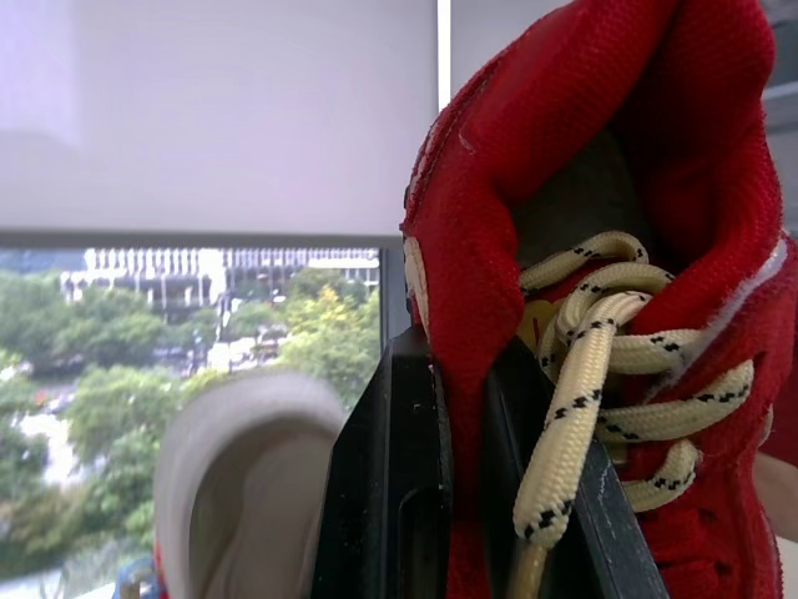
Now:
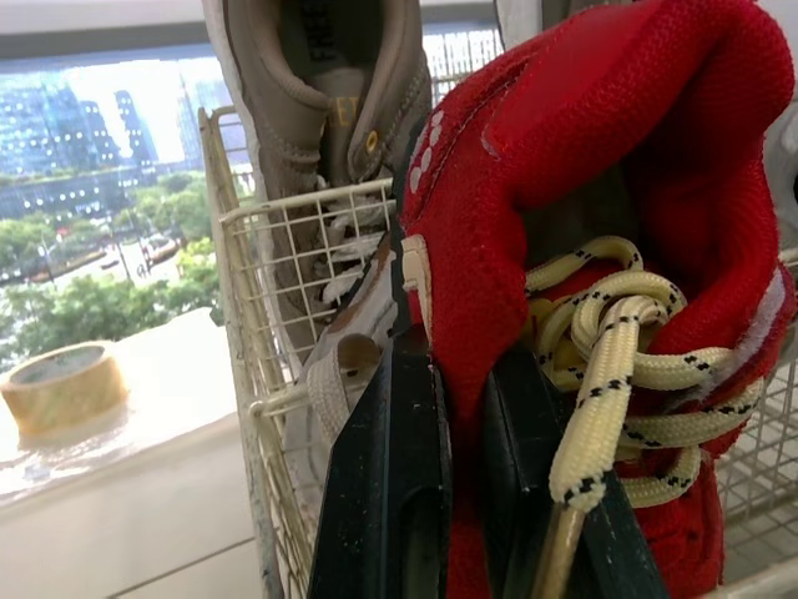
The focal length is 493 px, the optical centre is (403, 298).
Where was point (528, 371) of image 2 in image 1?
on the gripper
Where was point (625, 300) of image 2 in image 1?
on the gripper
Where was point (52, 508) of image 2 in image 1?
out of view
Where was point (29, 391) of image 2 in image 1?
out of view
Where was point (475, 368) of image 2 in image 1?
on the gripper
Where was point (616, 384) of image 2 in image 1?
on the gripper
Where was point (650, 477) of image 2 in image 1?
on the gripper
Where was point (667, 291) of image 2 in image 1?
on the gripper
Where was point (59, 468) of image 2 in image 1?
out of view
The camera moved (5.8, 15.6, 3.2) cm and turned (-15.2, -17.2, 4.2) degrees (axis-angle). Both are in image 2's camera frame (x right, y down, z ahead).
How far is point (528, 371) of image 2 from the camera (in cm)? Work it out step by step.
In image 1: it moves with the camera, so can't triangulate
Estimated depth ≈ 7.0 cm
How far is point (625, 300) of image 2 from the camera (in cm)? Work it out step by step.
In image 1: it moves with the camera, so can't triangulate
Estimated depth ≈ 7.4 cm
